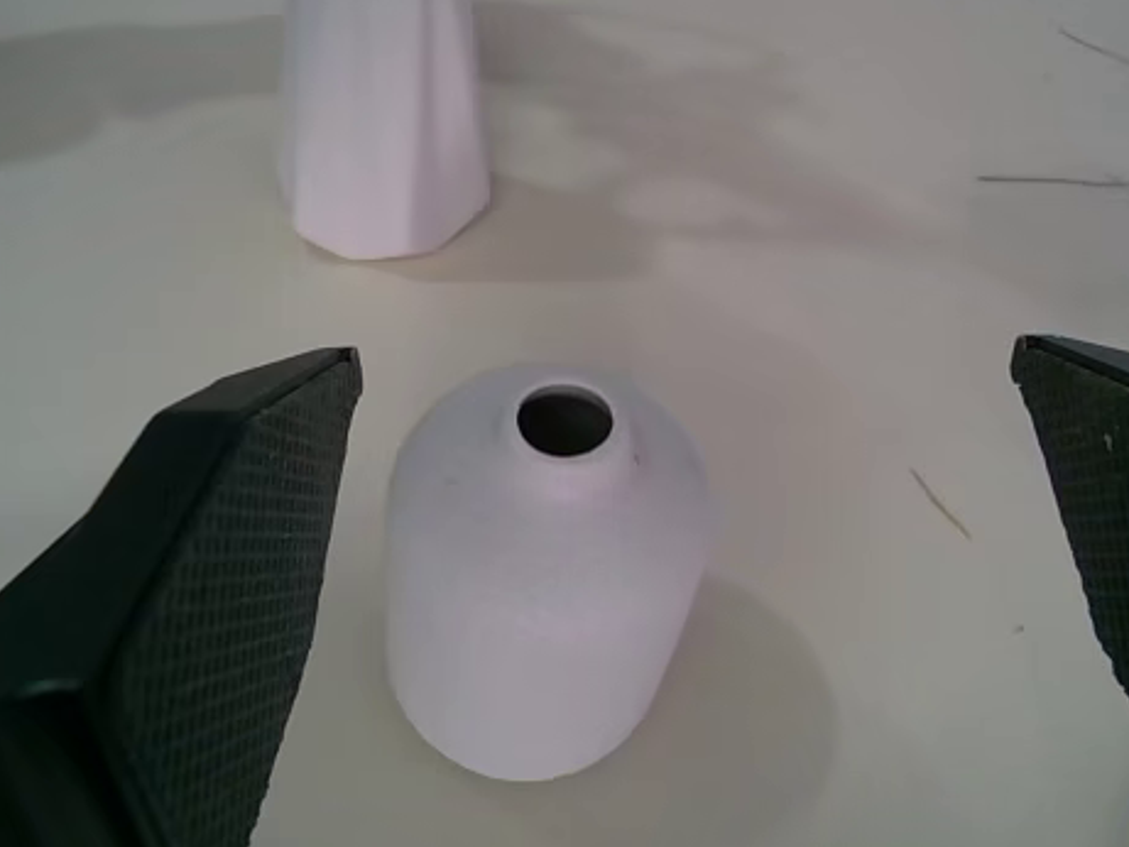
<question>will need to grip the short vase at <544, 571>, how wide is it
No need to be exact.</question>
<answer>6 centimeters</answer>
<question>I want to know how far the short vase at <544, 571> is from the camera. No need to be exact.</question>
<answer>18 centimeters</answer>
